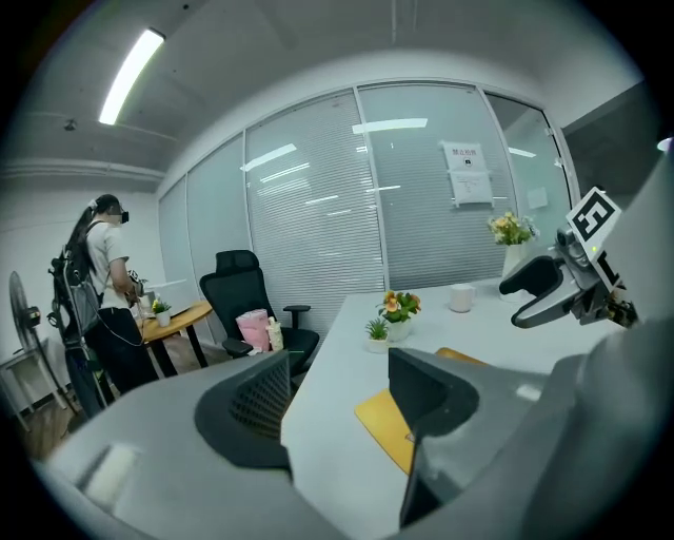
### how far away is the surface at x=367, y=331 from the camera in this shot
Give it in mm.
504 millimeters.

### which one is more distant the surface at x=226, y=155 or the surface at x=454, y=326
The surface at x=226, y=155.

### what's the real distance the surface at x=226, y=155 to the surface at x=458, y=281
Give it in mm.
2344 millimeters.

### How far apart, point to point, are the surface at x=242, y=148 and the surface at x=323, y=352 in mm?
1776 millimeters.

### Let me know whether the surface at x=242, y=148 is farther from the camera than 700 millimeters. True or false?
True.

### What distance is the surface at x=458, y=281 from the camera at in mm?
961 millimeters.

### Which is closer: the surface at x=323, y=352, the surface at x=311, y=258?
The surface at x=323, y=352.

